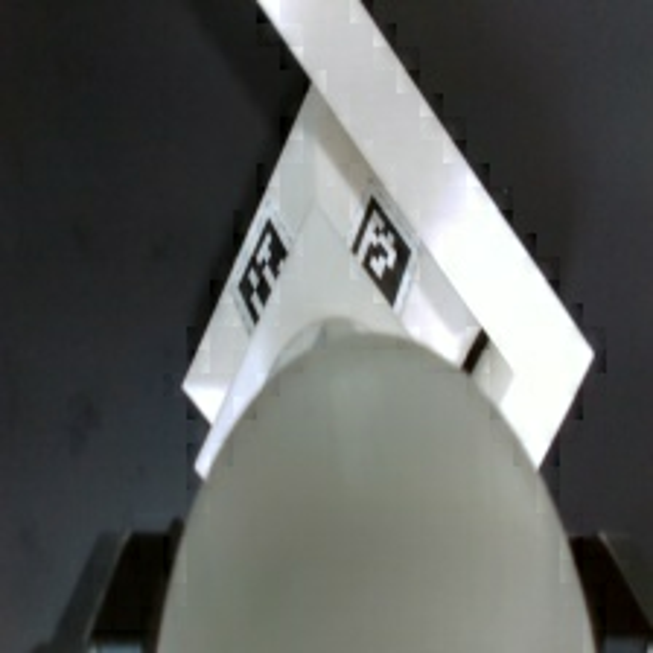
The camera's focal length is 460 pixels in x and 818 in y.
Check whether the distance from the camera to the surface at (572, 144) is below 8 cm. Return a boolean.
False
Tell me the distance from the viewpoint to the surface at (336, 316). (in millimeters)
127
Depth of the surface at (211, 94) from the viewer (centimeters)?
18.1
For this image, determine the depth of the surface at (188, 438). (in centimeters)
19.9
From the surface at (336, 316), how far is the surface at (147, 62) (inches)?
4.2
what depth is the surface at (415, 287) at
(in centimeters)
17.6
